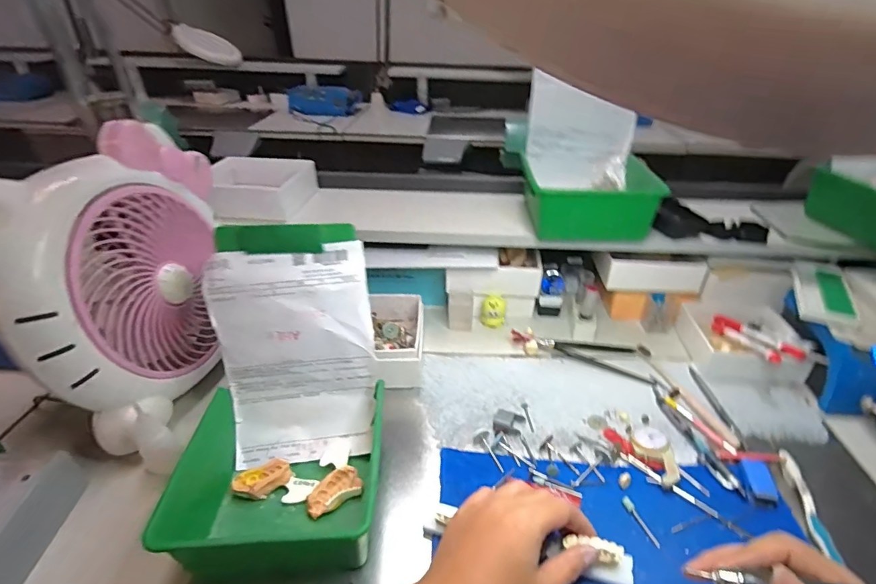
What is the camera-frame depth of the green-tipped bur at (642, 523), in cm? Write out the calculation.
Edges: (624, 495), (659, 549)
Real span across the line of sight ≈ 5.7 cm
Span in pixels = √((659 - 624)² + (549 - 495)²) = 64 px
Focal length ≈ 460 px
Depth = focal length × real span / span in pixels = 460 × 5.7 / 64 = 41.0 cm
